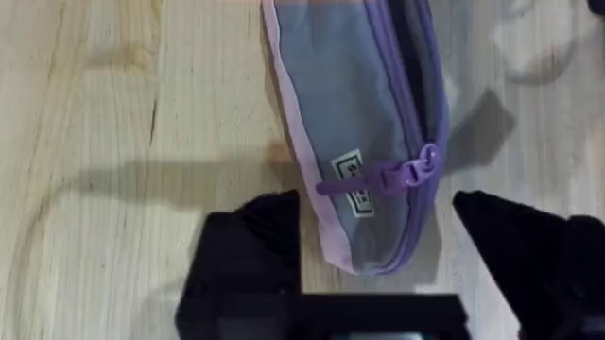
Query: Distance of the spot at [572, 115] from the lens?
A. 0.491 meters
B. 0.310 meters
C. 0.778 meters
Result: B.
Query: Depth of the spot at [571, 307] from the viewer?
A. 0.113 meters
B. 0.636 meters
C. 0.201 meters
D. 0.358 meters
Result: A.
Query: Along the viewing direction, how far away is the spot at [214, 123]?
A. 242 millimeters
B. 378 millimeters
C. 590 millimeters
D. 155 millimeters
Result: A.
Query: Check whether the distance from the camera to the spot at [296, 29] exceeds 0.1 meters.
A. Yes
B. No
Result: A.
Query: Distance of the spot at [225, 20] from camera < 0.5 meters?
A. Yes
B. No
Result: A.
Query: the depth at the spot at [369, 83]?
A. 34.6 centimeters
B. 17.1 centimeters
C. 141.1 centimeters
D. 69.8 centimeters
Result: B.
